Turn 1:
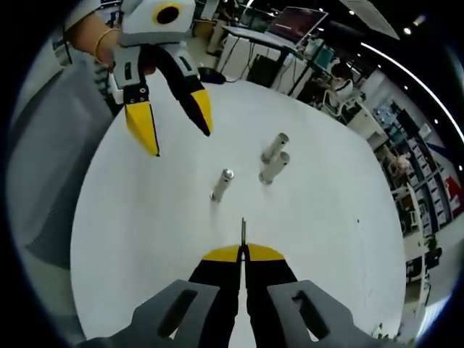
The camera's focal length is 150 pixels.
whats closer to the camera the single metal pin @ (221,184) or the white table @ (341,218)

single metal pin

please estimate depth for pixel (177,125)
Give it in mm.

264

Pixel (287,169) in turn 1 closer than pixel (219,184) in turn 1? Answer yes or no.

No.

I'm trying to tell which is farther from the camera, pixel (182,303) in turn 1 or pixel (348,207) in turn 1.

pixel (348,207) in turn 1

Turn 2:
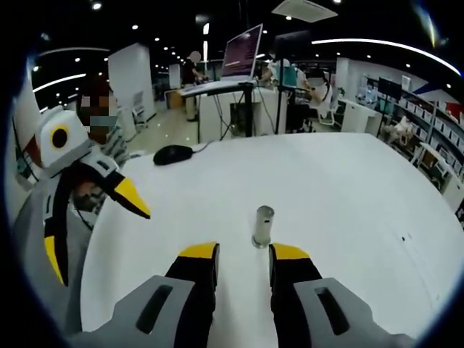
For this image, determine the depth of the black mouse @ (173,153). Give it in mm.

373

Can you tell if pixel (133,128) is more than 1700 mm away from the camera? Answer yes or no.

Yes.

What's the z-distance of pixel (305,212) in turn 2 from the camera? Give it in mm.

242

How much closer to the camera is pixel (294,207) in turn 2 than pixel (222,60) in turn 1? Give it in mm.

1356

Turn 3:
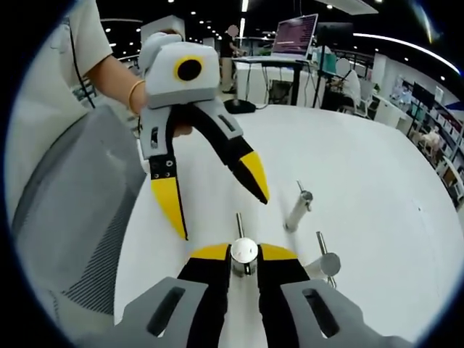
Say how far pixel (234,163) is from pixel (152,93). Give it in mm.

104

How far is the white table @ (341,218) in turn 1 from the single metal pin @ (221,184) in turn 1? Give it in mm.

293

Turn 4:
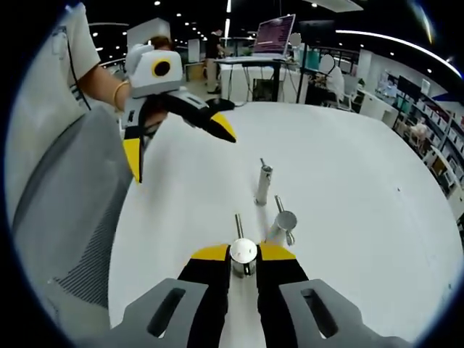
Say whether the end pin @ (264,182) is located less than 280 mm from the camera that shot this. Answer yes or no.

Yes.

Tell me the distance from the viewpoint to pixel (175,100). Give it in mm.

189

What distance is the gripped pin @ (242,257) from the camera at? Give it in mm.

99

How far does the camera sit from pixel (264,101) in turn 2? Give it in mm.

1757

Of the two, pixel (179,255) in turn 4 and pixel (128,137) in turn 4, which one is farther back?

pixel (179,255) in turn 4

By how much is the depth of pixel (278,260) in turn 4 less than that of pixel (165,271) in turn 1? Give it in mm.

63

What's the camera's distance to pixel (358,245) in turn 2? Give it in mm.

174

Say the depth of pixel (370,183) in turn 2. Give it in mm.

294

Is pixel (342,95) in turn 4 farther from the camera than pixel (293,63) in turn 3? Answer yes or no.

Yes.

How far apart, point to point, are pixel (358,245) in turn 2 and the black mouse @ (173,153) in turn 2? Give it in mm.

450

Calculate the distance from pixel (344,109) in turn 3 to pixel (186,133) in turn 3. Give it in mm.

2406

